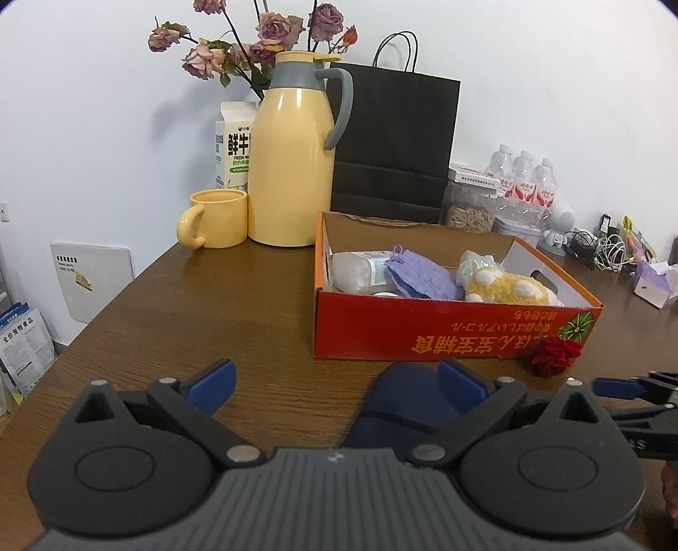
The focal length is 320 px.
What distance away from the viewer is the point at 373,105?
0.525m

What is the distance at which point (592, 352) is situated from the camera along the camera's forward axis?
1.014 ft

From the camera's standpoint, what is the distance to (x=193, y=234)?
423mm

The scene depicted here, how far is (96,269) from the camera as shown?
82.3 centimetres

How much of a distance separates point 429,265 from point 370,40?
53.2cm

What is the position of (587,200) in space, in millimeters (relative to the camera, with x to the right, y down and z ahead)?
(704, -232, 659)

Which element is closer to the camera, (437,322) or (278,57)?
(437,322)

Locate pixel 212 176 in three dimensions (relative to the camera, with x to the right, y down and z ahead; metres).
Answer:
(-0.300, -0.258, 0.695)

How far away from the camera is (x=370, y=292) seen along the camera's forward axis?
355 mm

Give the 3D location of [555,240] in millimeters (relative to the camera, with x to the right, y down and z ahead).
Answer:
(564, -110, 672)

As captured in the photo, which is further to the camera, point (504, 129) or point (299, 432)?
point (504, 129)

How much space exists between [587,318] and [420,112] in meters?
0.454

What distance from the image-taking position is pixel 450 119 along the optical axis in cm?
51.0

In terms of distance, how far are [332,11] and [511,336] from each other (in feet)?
1.780

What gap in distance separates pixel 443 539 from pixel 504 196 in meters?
0.740

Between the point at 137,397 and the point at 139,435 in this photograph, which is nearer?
the point at 139,435

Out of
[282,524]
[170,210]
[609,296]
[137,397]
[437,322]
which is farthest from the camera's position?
[170,210]

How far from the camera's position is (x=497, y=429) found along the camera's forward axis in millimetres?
71

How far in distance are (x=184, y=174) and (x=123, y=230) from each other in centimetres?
28.3

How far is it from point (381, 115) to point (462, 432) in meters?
0.585

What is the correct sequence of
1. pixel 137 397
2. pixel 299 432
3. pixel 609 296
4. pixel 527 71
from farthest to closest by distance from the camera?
1. pixel 527 71
2. pixel 609 296
3. pixel 299 432
4. pixel 137 397

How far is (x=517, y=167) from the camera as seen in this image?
62.9 centimetres

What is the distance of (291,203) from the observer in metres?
0.461
